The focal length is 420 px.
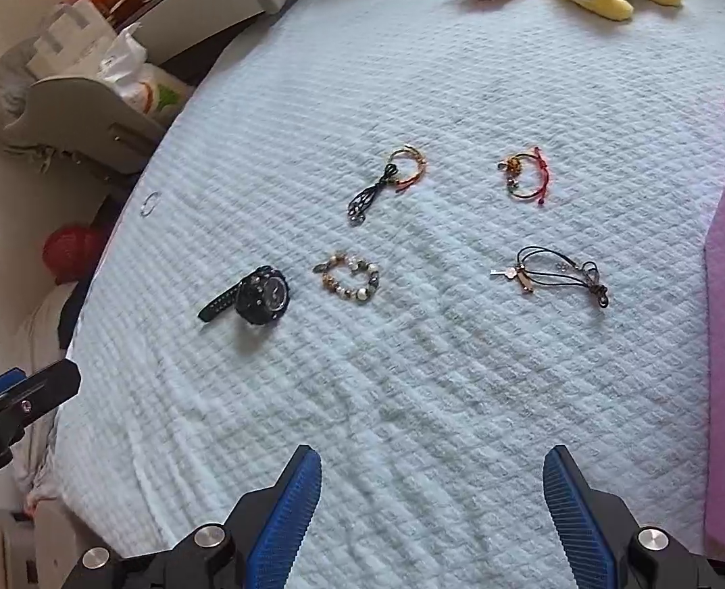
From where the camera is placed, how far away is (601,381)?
306 mm

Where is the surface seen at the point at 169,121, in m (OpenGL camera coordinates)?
(-0.526, 0.473, -0.958)

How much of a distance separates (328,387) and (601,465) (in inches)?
10.48

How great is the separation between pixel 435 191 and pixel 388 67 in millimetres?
300

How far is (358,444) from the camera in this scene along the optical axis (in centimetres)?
36.9

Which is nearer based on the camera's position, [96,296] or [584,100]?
[584,100]

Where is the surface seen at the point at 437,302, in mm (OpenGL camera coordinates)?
(73, -7, -400)

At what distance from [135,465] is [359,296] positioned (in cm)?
39.7

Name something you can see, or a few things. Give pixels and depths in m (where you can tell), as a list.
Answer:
- black watch (258, 298): 0.452 m
- beaded bracelet (351, 278)
- light blue quilt (430, 371): 0.374 m

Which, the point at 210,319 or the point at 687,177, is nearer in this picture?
the point at 687,177

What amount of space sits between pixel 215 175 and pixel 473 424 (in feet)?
1.88

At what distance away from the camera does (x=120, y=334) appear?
61.3 centimetres

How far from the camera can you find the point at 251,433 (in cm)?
42.5

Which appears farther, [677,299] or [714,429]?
[677,299]

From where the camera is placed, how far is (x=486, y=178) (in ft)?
1.45

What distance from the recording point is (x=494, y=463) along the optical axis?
0.32 m

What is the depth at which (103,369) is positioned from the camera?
601mm

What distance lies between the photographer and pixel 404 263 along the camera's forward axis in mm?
430
